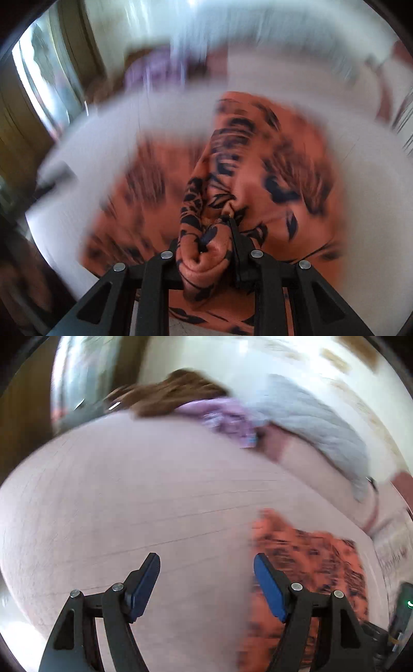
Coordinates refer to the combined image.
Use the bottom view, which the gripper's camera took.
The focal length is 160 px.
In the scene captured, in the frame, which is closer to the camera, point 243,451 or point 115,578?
point 115,578

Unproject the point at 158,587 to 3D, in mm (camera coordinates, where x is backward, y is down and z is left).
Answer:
(-147, 76, 49)

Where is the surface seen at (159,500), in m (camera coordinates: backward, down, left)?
(-0.223, -0.019, 0.068)

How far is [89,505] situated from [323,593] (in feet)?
1.23

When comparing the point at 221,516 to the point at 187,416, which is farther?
the point at 187,416

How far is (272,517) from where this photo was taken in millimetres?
245

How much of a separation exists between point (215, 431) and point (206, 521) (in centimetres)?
38.3

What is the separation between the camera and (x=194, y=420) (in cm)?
50.3

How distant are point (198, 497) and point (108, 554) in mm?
160

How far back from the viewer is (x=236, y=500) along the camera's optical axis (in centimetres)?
28.5

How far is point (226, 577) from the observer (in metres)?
0.18

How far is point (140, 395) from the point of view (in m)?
0.42

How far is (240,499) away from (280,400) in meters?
0.42

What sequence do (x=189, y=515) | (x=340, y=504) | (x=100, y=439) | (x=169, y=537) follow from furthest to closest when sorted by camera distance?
1. (x=340, y=504)
2. (x=100, y=439)
3. (x=189, y=515)
4. (x=169, y=537)

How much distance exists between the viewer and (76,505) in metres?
0.17

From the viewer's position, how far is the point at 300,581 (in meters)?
0.18

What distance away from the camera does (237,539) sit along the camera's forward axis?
0.23 m
